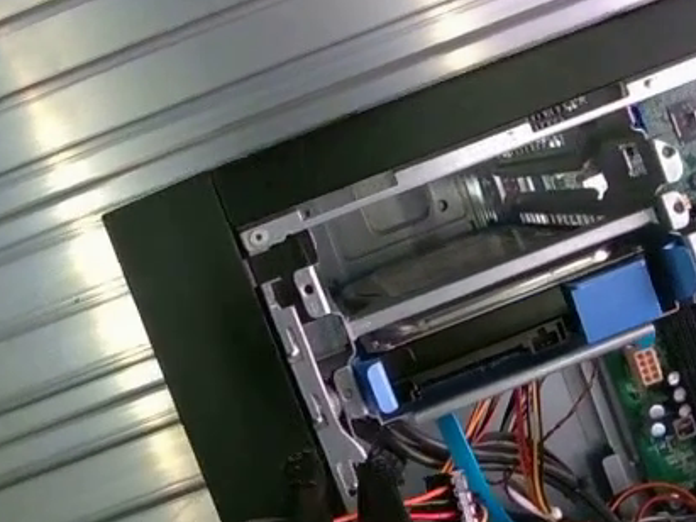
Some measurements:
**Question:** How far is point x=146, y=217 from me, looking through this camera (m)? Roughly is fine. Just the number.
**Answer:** 0.19

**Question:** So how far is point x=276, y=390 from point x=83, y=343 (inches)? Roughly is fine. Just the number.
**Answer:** 8

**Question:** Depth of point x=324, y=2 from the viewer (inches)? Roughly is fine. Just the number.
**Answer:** 14

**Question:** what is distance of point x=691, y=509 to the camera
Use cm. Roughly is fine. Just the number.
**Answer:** 37

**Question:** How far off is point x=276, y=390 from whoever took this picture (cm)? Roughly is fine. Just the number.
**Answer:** 20

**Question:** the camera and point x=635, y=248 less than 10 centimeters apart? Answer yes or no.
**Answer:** no

